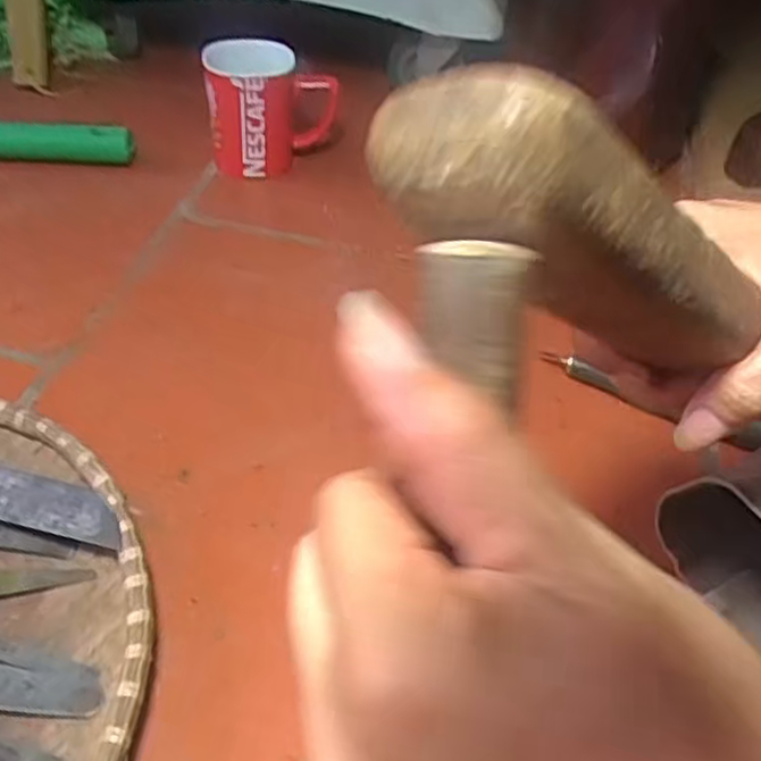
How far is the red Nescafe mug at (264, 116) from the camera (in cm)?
70.6
